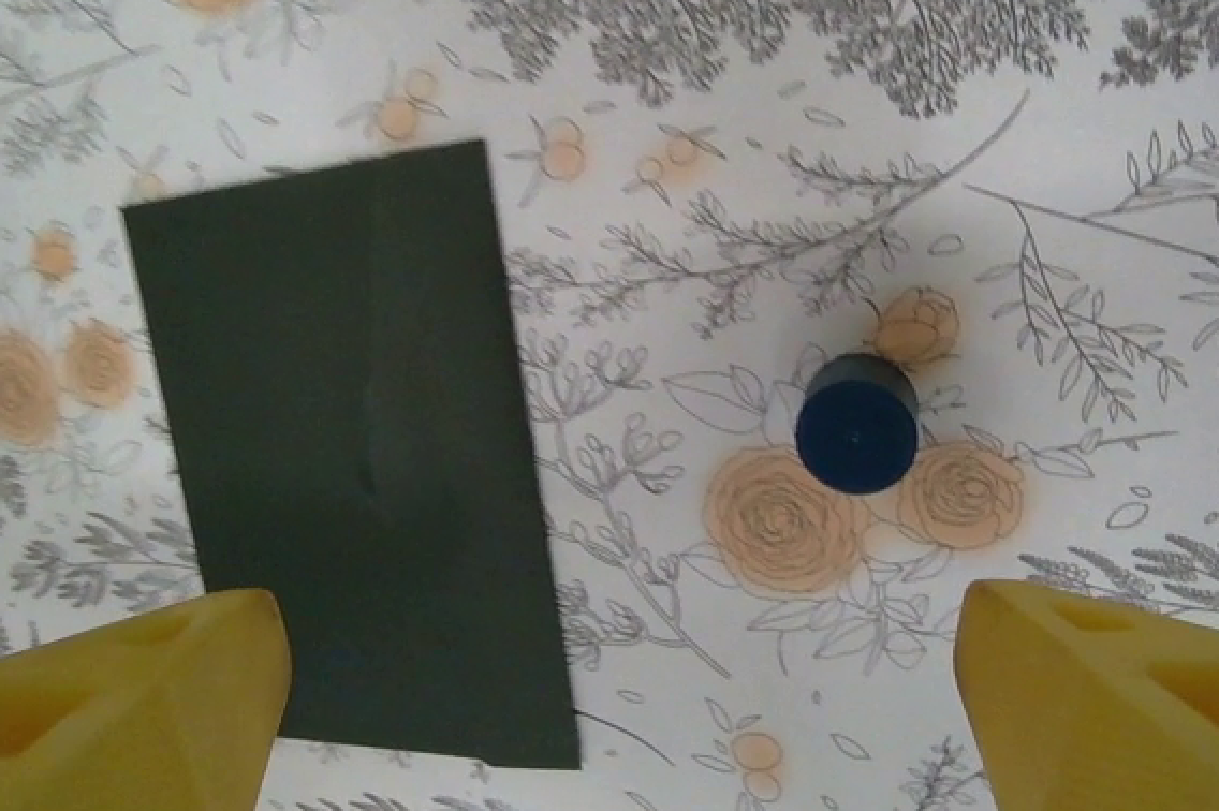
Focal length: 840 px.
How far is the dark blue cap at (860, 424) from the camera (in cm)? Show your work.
Physical size ≈ 2.3 cm
Opposite edges: (797, 424), (915, 424)
Apparent size = 915 - 797 = 118 px
Distance from the camera = focal length · physical size / apparent size = 840 · 2.3 / 118 = 16.4 cm
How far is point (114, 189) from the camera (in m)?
0.256
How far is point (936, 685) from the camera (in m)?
0.200
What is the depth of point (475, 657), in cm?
23.9
